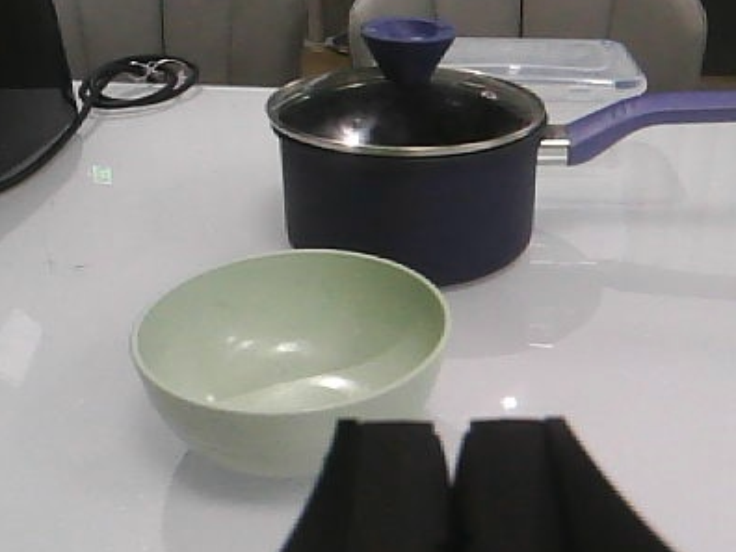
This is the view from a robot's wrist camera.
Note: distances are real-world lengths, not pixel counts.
What's the distance between pixel column 538, row 469 and pixel column 151, row 380?
=> The segment joining pixel column 538, row 469 and pixel column 151, row 380 has a length of 284 millimeters.
Camera distance of pixel column 147, row 420?
=> The distance between the lens and pixel column 147, row 420 is 439 millimeters.
I want the one farther from the camera, pixel column 538, row 469 or pixel column 160, row 452.
=> Seen from the camera, of pixel column 538, row 469 and pixel column 160, row 452 the further one is pixel column 160, row 452.
